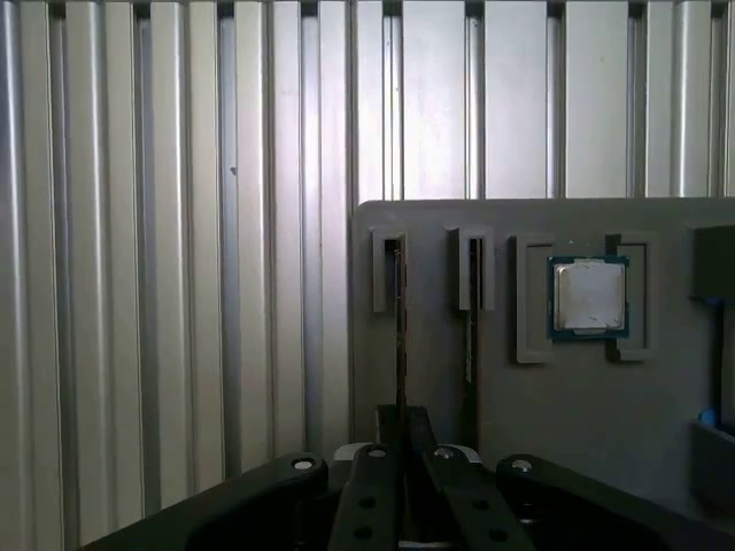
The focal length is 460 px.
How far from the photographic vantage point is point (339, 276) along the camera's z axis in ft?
0.71

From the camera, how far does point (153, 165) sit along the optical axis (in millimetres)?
214

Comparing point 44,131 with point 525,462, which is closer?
point 525,462

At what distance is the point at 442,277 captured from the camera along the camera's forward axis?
21.0 cm

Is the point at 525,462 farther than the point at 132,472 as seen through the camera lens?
No

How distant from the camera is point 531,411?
0.703 feet

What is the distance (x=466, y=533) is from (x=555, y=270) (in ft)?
0.48

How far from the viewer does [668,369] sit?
214mm

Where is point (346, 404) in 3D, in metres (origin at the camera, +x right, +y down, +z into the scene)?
(-0.011, 0.060, 0.218)

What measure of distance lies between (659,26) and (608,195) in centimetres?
8.5

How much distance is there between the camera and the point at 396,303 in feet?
0.65

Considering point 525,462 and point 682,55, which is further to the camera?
point 682,55

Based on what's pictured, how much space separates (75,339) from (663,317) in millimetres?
281

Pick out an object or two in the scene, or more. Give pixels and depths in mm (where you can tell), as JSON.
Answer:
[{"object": "ram", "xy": [399, 333]}, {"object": "grey fixture", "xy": [655, 426], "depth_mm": 215}]

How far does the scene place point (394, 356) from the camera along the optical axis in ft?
0.70

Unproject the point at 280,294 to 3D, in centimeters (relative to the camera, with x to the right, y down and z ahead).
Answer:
(-4.2, 0.7, 21.7)

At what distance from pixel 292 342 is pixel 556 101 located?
6.78 inches

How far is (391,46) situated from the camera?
21.7 centimetres
